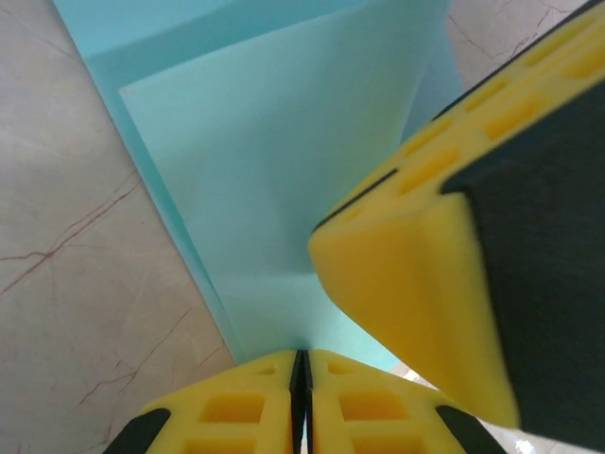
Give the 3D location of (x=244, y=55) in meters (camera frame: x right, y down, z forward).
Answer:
(-0.012, -0.038, 0.081)

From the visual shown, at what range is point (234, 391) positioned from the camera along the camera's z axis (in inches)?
2.72

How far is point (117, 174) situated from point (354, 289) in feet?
0.165

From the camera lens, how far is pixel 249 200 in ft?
0.274

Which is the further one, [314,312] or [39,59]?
[314,312]

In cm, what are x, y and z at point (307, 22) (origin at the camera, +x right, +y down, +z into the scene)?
(0.3, -4.9, 8.7)

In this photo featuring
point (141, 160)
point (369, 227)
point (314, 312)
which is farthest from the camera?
point (314, 312)

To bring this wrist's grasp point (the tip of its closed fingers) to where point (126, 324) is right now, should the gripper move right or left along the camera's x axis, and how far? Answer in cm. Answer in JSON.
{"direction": "left", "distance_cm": 3.6}

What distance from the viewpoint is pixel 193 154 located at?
7.7 centimetres

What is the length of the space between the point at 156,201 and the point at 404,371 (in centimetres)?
8.5

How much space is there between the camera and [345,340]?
100 mm

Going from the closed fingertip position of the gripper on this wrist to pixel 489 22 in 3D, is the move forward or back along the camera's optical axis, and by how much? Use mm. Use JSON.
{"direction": "forward", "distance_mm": 22}

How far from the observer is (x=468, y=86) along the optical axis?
0.113 meters

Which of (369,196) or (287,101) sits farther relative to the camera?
(287,101)

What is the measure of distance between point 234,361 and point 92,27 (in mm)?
74

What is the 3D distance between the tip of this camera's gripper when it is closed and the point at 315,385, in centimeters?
2.3

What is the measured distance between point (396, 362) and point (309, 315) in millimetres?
34

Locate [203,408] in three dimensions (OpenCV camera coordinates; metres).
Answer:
(-0.016, 0.031, 0.064)

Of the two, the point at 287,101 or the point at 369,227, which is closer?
the point at 369,227

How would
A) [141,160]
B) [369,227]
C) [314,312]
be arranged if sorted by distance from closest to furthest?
[369,227]
[141,160]
[314,312]

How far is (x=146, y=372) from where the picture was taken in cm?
7.7

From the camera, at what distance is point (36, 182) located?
0.067m

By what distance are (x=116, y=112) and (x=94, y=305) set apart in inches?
1.50

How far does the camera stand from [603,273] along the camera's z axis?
35 millimetres

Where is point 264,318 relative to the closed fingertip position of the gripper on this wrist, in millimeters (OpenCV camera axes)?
(-9, -14, -4)

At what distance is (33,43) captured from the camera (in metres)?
0.065
